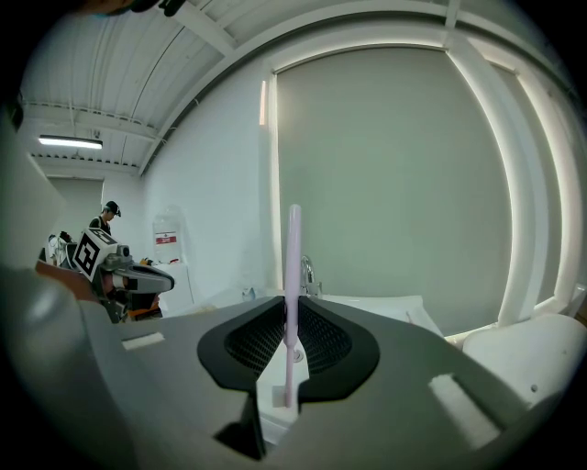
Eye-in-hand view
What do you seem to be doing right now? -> Holding a thin pinkish stick-like object
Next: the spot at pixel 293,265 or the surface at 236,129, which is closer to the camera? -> The spot at pixel 293,265, I think.
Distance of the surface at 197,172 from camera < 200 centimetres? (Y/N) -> Y
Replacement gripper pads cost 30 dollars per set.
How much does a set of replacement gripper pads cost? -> A set of replacement gripper pads costs 30 dollars.
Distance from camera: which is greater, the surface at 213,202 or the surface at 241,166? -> The surface at 213,202, I'd say.
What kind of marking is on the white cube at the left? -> A black-and-white square fiducial marker
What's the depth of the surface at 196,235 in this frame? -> Estimated at 99.7 centimetres.
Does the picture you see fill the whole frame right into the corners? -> No, the wide-angle view fades to black in the corners.
